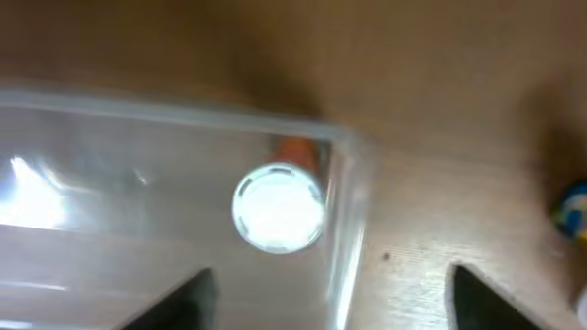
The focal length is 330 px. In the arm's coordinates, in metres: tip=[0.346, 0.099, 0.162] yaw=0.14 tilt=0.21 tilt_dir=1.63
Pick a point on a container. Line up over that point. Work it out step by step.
Container: pixel (124, 169)
Spot straight below the gripper: (318, 241)
Offset right in the image ≈ -0.154 m
Offset up in the image ≈ -0.006 m (measured parallel to the ground, though from here the point appears above the landing spot)
Image right, in the arm's axes = (cos(yaw), sin(yaw)) = (cos(0.14), sin(0.14)) = (0.990, 0.140)
Image up, in the arm's axes = (-sin(yaw), cos(yaw)) = (-0.140, 0.990)
Move = offset right · image right + offset up · image up = -0.154 · (0.990, 0.140) + (-0.006) · (-0.140, 0.990) = (-0.152, -0.028) m
Goal = tip + move = (0.346, 0.099) + (-0.152, -0.028) = (0.194, 0.071) m
Distance to move = √((-0.152)² + (-0.028)²) = 0.155 m
Lined up already (within 0.02 m)? 0.155 ≥ 0.02, so no
